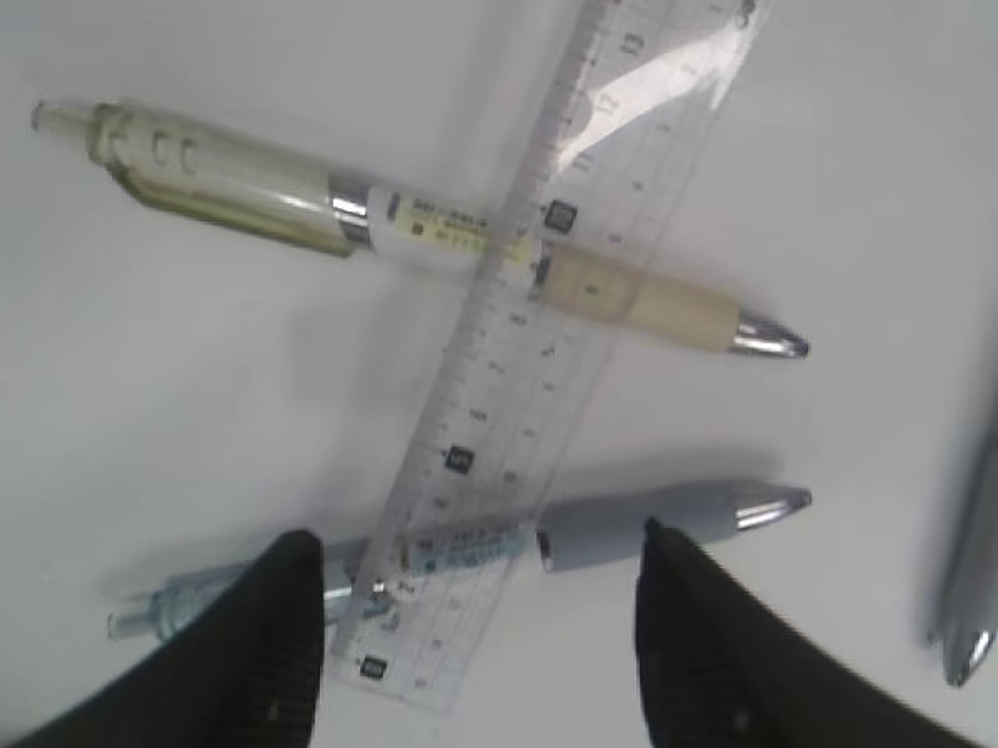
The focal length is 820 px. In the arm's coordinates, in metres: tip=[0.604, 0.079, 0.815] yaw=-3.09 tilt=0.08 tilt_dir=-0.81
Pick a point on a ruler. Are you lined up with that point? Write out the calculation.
Ruler: pixel (648, 67)
Going straight down, the gripper lands at: (491, 447)
Offset right in the image ≈ 0.027 m
Offset up in the image ≈ 0.075 m
Image right, in the arm's axes = (cos(yaw), sin(yaw)) = (cos(-3.09), sin(-3.09)) = (-0.999, -0.052)
Image up, in the arm's axes = (-sin(yaw), cos(yaw)) = (0.052, -0.999)
Move = offset right × image right + offset up × image up = 0.027 × (-0.999, -0.052) + 0.075 × (0.052, -0.999) = (-0.023, -0.076) m
Goal = tip + move = (0.604, 0.079) + (-0.023, -0.076) = (0.581, 0.003) m
Length of the move = √((-0.023)² + (-0.076)²) = 0.079 m
Lined up (within 0.02 m)? 0.079 ≥ 0.02, so no
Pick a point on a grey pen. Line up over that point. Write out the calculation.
Grey pen: pixel (588, 532)
Going straight down, the gripper lands at: (491, 447)
Offset right in the image ≈ 0.020 m
Offset up in the image ≈ -0.015 m
Image right, in the arm's axes = (cos(yaw), sin(yaw)) = (cos(-3.09), sin(-3.09)) = (-0.999, -0.052)
Image up, in the arm's axes = (-sin(yaw), cos(yaw)) = (0.052, -0.999)
Move = offset right × image right + offset up × image up = 0.020 × (-0.999, -0.052) + (-0.015) × (0.052, -0.999) = (-0.021, 0.014) m
Goal = tip + move = (0.604, 0.079) + (-0.021, 0.014) = (0.583, 0.093) m
Length of the move = √((-0.021)² + 0.014²) = 0.025 m
Already lined up (within 0.02 m)? 0.025 ≥ 0.02, so no
